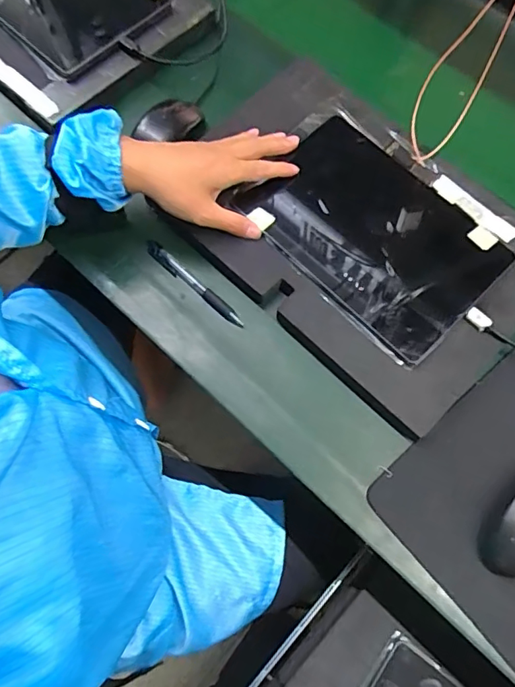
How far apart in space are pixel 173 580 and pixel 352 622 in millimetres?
199

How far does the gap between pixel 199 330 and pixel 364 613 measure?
13.71 inches

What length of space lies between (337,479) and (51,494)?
0.258 metres

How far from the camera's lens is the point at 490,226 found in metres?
0.529

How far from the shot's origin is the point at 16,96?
57.6cm

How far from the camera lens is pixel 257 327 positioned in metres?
0.521

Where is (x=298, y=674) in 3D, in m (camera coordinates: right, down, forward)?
(0.042, 0.337, 0.518)

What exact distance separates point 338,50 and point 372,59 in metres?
0.048

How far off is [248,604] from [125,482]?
0.856 ft

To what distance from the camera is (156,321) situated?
52.3 centimetres

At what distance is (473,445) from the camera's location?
1.568 feet

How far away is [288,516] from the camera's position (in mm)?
649

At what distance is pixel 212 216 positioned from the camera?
0.497 m

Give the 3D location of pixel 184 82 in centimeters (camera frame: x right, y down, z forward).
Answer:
(-8.8, -31.4, 61.4)

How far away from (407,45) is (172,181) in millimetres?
407

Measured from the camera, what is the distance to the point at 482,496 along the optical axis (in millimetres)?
464

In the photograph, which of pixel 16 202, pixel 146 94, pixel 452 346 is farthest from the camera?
pixel 146 94

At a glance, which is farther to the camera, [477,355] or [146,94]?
[146,94]

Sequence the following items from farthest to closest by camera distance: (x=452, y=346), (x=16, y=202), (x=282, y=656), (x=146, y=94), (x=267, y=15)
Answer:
(x=267, y=15)
(x=146, y=94)
(x=282, y=656)
(x=452, y=346)
(x=16, y=202)

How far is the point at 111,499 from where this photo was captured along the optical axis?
42.5 centimetres

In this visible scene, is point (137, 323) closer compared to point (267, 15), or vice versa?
point (137, 323)

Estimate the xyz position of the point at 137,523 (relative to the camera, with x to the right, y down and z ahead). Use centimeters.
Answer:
(-11.0, 16.5, 46.6)

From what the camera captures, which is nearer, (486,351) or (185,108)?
(486,351)
